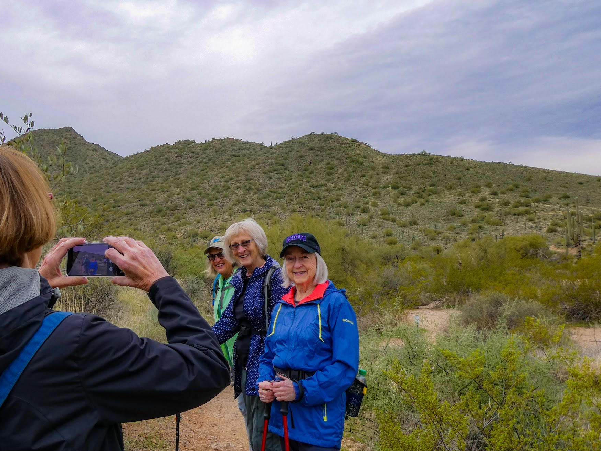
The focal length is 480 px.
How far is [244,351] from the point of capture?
11.7 ft

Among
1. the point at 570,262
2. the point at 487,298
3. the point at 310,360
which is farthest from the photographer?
the point at 570,262

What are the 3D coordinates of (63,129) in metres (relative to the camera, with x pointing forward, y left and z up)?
(45.65, 23.06, 9.36)

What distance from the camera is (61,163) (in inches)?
173

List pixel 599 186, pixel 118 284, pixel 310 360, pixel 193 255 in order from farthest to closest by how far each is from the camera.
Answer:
pixel 599 186 → pixel 193 255 → pixel 310 360 → pixel 118 284

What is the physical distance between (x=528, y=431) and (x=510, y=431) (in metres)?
0.56

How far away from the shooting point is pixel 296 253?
3.08 meters

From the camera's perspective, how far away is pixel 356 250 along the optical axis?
44.5ft

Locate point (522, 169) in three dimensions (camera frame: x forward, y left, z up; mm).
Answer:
(36844, -16252, 4039)

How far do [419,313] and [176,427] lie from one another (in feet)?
23.8

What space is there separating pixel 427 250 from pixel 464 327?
32.8 ft

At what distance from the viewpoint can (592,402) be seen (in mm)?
2383

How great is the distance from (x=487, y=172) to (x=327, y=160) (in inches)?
468

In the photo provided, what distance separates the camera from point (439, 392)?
4778mm

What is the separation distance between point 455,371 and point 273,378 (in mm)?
2681

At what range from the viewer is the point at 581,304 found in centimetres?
1042

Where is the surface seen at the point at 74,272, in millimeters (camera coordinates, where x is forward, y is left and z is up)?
(1549, 755, -157)

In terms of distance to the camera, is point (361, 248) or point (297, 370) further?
point (361, 248)

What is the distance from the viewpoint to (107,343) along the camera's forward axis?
1026 mm

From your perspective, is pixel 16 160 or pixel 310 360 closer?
pixel 16 160

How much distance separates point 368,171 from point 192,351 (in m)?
36.0

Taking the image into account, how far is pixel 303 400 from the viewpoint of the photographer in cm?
269

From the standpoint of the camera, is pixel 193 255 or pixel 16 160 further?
pixel 193 255
